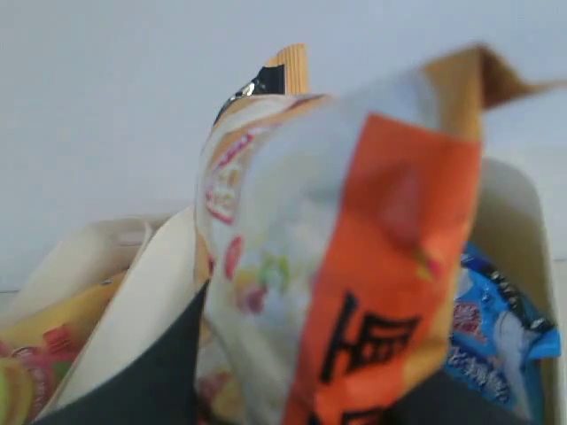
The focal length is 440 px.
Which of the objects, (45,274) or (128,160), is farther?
(45,274)

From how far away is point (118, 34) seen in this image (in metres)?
0.329

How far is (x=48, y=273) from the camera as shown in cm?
54.6

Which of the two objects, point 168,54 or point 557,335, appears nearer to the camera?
point 557,335

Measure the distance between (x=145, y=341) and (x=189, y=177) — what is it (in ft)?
0.566

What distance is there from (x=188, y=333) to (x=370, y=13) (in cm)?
24.1

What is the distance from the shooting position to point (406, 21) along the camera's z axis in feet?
0.883

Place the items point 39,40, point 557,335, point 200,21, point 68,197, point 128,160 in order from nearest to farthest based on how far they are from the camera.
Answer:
point 557,335, point 200,21, point 39,40, point 128,160, point 68,197

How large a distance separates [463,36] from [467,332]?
0.184m

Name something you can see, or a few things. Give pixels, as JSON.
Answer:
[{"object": "bag", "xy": [354, 266]}]

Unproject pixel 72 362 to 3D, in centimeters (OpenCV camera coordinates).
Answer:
(-20.3, 16.4, 42.7)

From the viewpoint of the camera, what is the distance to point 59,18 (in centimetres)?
33.1

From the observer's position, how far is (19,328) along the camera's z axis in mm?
492

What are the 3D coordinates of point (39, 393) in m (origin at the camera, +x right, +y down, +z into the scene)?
(-0.202, 0.166, 0.367)

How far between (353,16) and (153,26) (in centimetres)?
14.3

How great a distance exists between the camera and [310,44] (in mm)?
297

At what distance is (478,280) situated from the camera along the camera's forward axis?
0.969 feet

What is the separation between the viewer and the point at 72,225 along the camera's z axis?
592 mm
